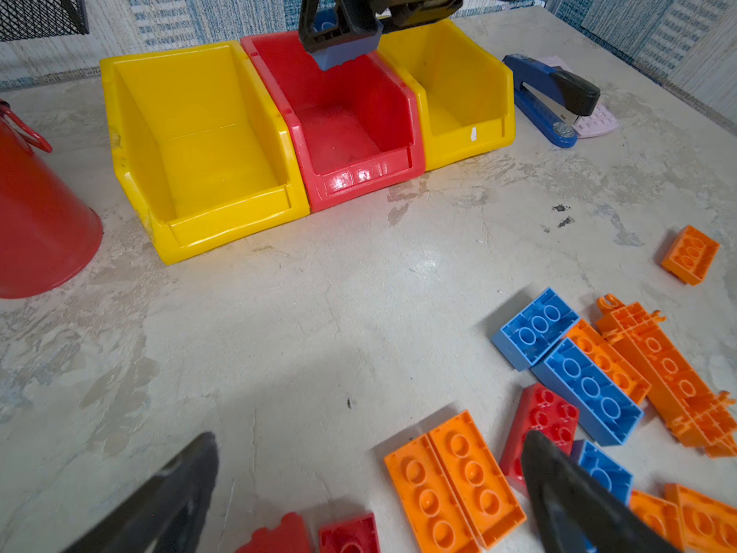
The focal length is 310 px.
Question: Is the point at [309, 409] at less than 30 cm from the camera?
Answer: yes

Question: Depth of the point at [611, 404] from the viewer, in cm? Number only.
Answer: 22.5

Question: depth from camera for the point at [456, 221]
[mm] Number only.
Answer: 314

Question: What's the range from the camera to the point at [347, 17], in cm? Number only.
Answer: 18.3

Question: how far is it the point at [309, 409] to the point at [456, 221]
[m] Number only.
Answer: 0.214

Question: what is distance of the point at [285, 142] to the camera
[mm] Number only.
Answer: 243

